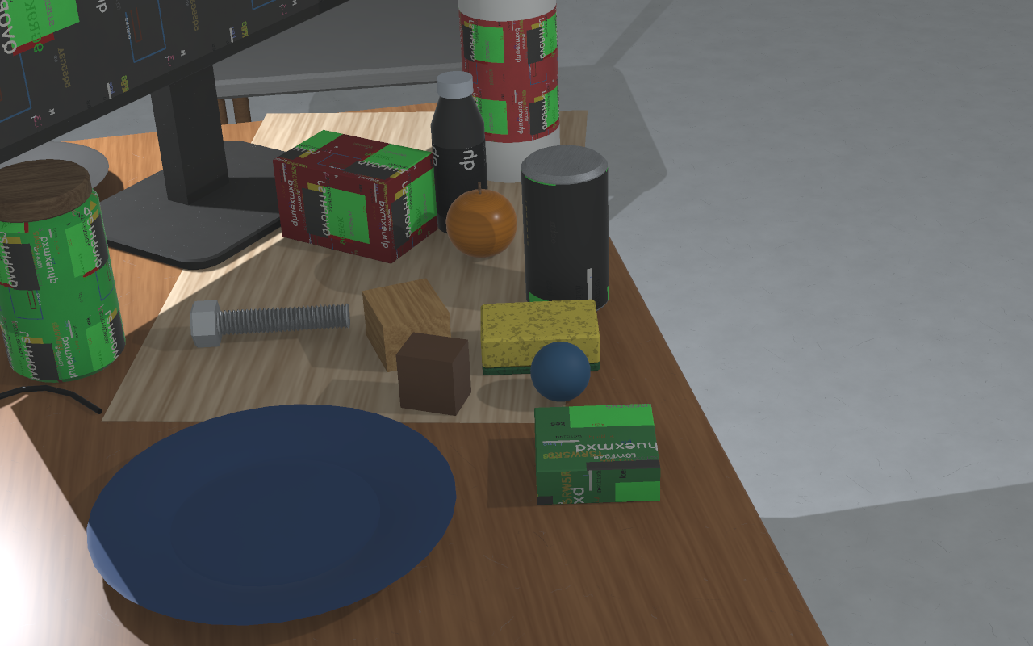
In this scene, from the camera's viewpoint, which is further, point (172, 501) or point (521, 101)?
point (521, 101)

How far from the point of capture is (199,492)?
1032 millimetres

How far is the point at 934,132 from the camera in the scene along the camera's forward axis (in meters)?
3.205

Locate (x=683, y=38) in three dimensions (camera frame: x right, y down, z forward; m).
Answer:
(0.400, -0.683, 3.753)

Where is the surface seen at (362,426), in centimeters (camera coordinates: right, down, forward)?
(-10.6, 7.1, 107.5)

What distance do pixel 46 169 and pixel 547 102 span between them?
0.472 metres

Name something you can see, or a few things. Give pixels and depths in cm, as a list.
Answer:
- box (596, 455): 101.1 cm

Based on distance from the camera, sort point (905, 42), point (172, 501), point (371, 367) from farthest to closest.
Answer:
point (905, 42) → point (371, 367) → point (172, 501)

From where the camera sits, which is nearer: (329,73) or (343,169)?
(343,169)

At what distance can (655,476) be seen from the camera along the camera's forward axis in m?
1.001

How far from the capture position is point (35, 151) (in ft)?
4.949

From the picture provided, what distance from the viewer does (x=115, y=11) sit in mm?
1262

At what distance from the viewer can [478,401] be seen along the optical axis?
1.122 m

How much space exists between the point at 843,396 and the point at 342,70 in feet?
2.954

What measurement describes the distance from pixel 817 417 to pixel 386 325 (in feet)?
4.257

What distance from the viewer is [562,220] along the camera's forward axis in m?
1.174

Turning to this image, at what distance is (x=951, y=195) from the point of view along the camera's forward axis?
9.666 ft

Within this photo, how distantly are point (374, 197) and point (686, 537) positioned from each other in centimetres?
45.0
